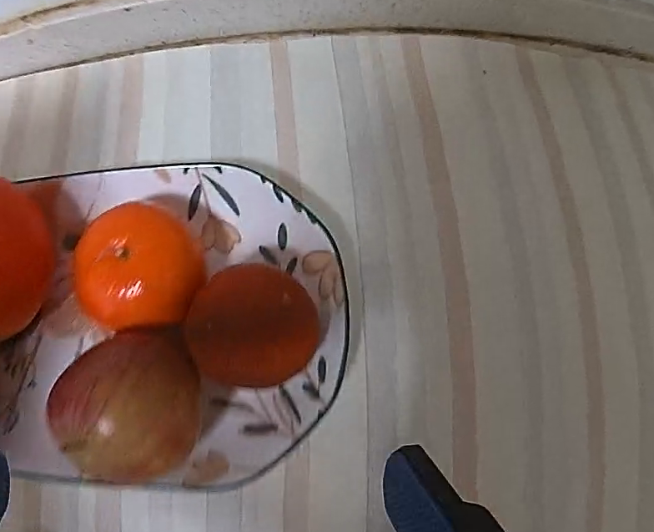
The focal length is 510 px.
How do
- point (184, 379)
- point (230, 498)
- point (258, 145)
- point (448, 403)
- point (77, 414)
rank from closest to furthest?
point (77, 414) → point (184, 379) → point (230, 498) → point (448, 403) → point (258, 145)

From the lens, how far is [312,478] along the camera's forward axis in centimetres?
23.4

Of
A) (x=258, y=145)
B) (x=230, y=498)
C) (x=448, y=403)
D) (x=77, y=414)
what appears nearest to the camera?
(x=77, y=414)

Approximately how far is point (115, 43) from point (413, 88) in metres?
0.19

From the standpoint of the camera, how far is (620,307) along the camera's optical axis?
27.1 cm

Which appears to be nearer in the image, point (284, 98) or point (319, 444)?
point (319, 444)

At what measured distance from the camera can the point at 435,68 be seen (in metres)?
0.31

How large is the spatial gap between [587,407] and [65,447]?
0.26 meters

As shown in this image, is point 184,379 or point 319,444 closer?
point 184,379

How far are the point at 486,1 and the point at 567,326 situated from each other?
205 millimetres

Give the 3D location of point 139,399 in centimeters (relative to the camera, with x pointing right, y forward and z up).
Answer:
(-6.7, 17.4, -4.9)

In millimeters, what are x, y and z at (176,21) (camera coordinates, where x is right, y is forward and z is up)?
(-87, 292, 158)

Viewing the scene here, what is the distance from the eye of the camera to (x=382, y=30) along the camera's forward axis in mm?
322

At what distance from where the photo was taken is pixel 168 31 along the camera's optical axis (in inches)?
11.75

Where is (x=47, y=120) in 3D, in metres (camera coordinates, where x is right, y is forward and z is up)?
(-0.176, 0.291, 0.099)

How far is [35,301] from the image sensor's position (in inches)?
8.50

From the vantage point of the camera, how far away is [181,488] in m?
0.21

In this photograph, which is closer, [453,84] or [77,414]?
[77,414]

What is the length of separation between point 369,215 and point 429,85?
0.331ft

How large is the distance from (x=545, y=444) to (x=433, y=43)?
25.0 centimetres

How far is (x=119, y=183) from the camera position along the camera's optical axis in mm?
250

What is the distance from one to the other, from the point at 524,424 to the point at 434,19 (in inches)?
9.89

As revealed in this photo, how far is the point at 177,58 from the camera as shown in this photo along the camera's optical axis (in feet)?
1.01
